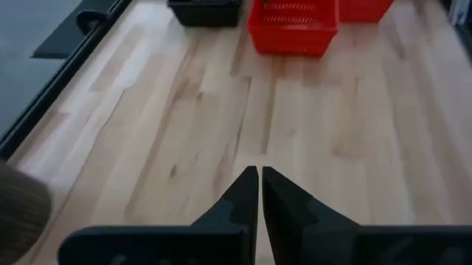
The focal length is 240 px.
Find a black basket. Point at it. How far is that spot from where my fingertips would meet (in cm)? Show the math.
Where the fingertips would meet: pixel (260, 176), depth ≈ 11.0 cm
Black basket: pixel (199, 13), depth ≈ 49.5 cm
Forward = object depth - fingertip depth = 49.5 - 11.0 = 38.5 cm
Right of the fingertips ≈ -9.0 cm
Down from the fingertips ≈ -27.2 cm
Distance = sqrt(forward^2 + right^2 + down^2) = sqrt(38.5^2 + (-9.0)^2 + (-27.2)^2) = 48.0 cm
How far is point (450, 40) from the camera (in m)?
0.429
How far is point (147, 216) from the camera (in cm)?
30.3
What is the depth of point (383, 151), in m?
0.321
